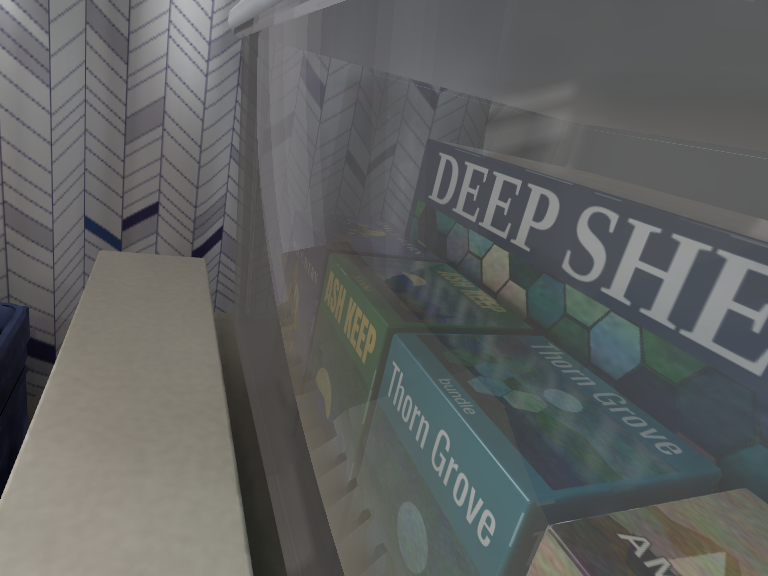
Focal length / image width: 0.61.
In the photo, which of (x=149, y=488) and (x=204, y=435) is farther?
(x=204, y=435)

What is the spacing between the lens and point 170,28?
42.5 centimetres

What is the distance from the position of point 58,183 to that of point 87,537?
14.60 inches

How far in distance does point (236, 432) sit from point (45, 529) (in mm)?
142

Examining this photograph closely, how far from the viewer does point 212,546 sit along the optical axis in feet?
0.514

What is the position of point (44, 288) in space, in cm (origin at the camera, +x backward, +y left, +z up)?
(-44.0, 30.8, 0.0)

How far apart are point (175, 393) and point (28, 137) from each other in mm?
302

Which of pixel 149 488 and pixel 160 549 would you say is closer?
pixel 160 549

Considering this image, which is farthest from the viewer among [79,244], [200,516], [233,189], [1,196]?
[233,189]

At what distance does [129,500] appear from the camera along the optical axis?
0.166 m

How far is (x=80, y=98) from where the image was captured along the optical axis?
0.418 metres

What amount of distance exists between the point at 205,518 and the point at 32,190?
1.211 ft

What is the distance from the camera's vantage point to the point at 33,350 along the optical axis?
451mm

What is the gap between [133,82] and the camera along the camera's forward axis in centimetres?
44.2

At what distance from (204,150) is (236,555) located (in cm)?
40.5

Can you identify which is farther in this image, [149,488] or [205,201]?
[205,201]

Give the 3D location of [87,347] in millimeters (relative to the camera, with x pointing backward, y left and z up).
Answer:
(-243, 149, -30)

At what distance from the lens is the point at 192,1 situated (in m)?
0.419

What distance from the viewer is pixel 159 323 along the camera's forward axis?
0.280 meters

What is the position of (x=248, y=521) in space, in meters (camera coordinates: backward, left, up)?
(-0.234, 0.065, -0.113)

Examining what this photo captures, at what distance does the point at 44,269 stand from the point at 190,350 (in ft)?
0.883

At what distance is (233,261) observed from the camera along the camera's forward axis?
0.551 m

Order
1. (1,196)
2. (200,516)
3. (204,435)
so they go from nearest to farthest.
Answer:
(200,516) → (204,435) → (1,196)
